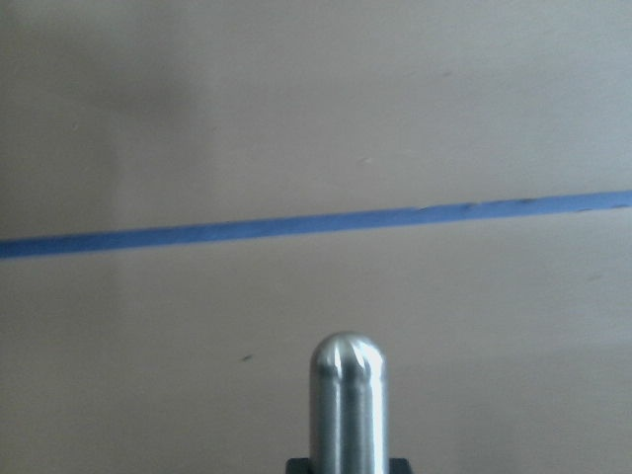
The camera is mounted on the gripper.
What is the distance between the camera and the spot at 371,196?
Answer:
That's 257 mm.
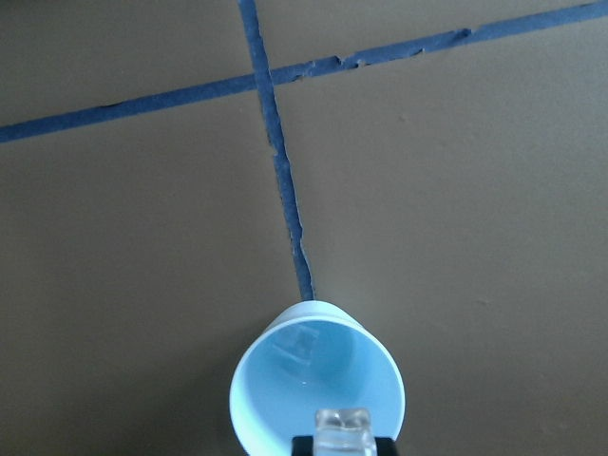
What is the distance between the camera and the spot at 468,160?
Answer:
That's 273 mm.
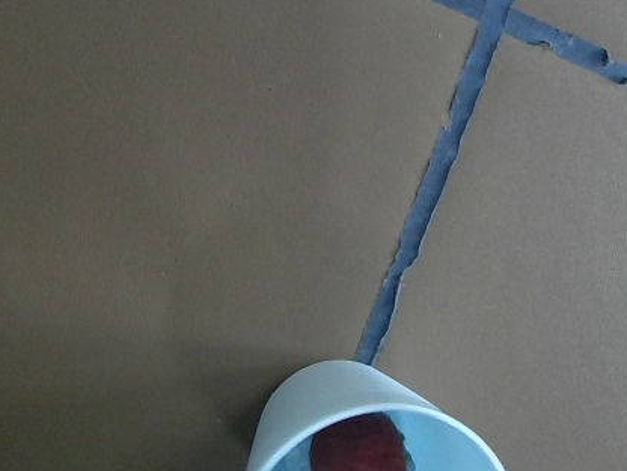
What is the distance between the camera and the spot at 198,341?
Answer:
That's 259 mm.
